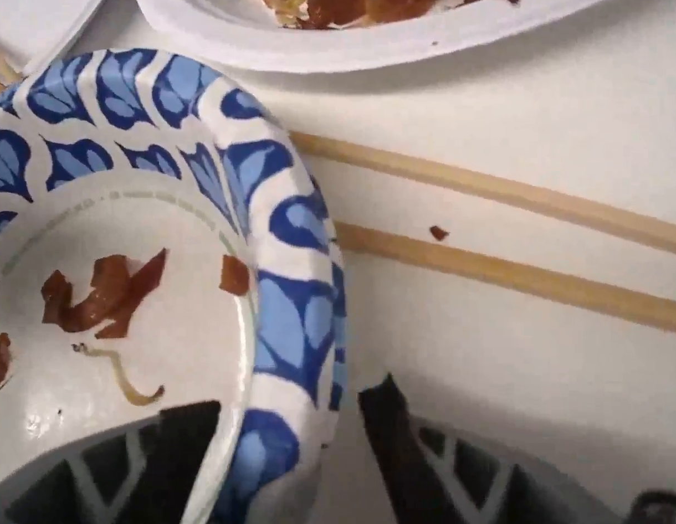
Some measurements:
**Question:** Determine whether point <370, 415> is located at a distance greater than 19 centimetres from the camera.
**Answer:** Nope

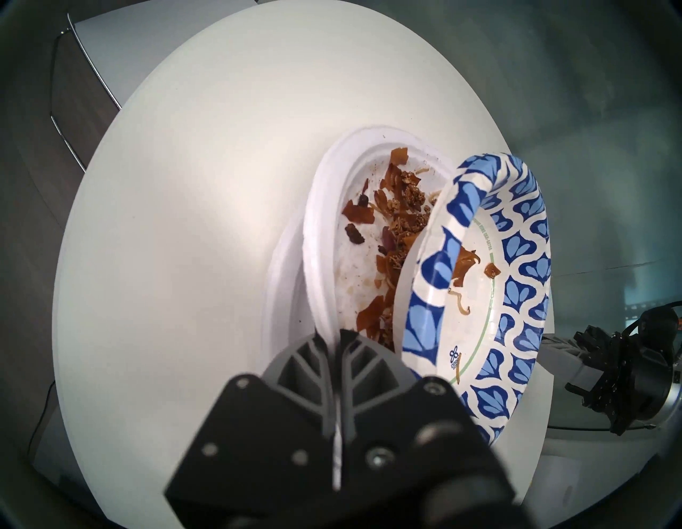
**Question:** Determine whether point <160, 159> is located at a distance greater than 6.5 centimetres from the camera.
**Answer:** Yep

